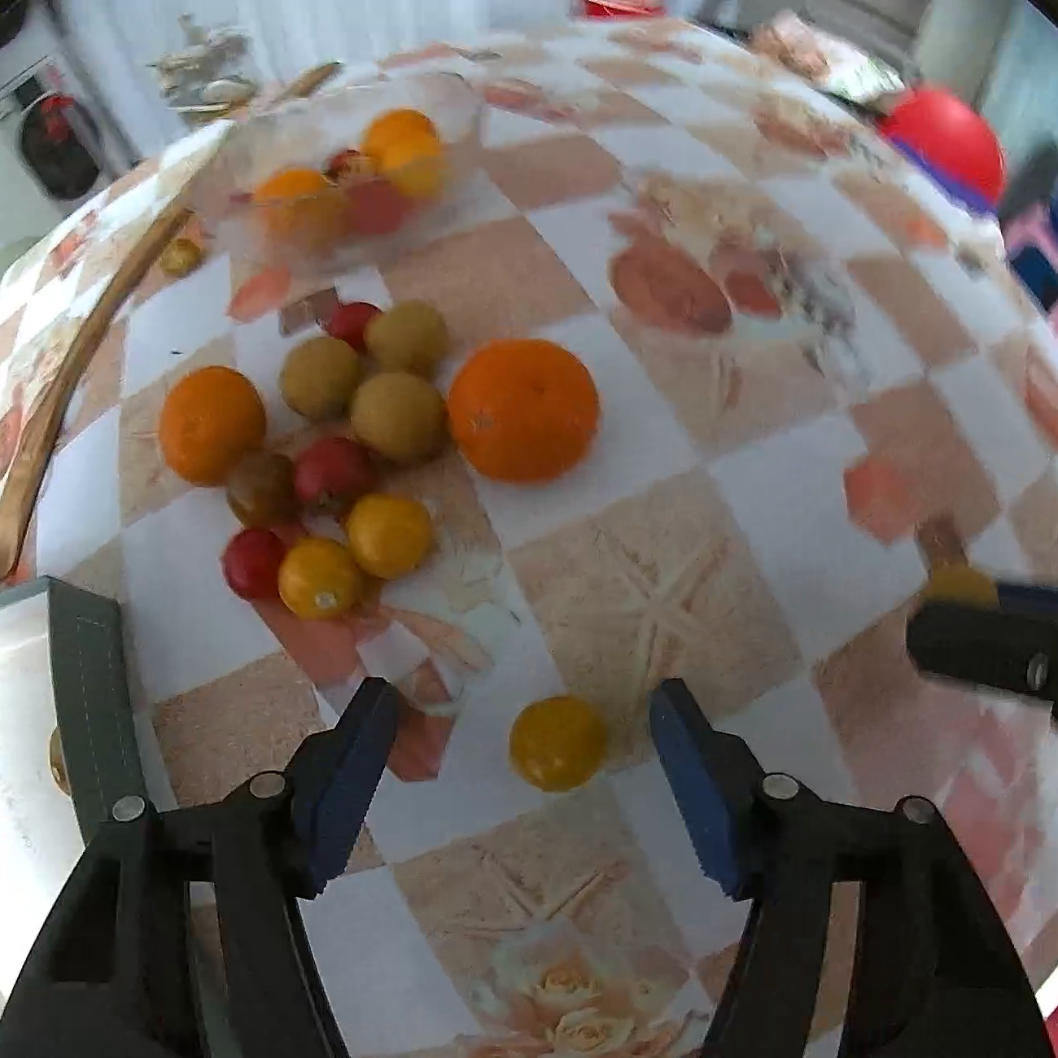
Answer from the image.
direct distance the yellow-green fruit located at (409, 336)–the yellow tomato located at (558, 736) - 114mm
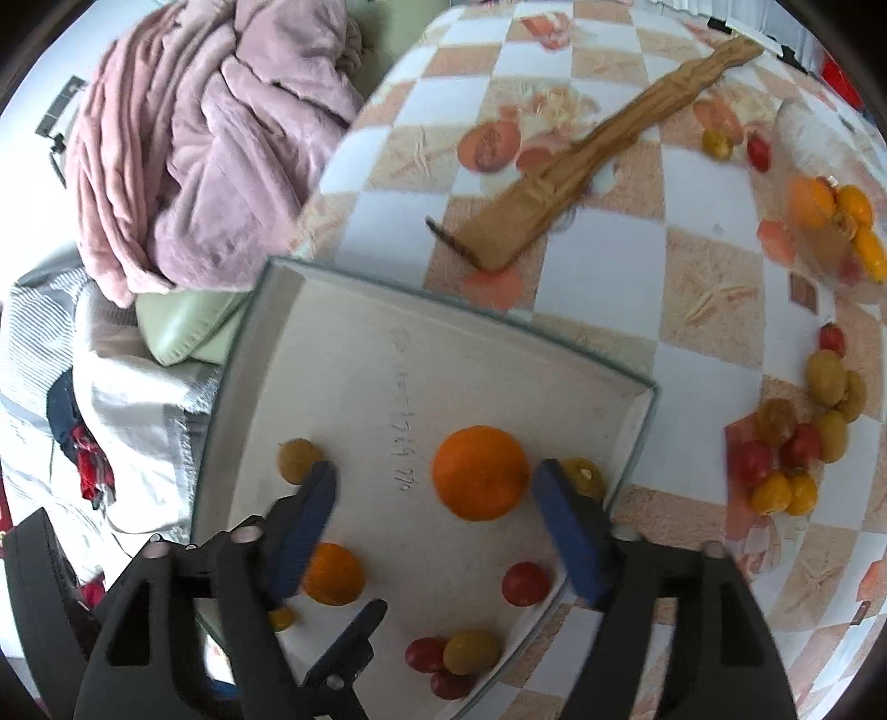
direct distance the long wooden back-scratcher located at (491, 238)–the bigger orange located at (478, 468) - 116mm
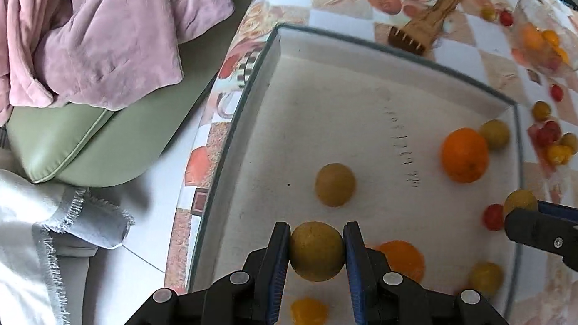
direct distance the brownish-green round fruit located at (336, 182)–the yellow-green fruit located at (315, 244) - 48mm
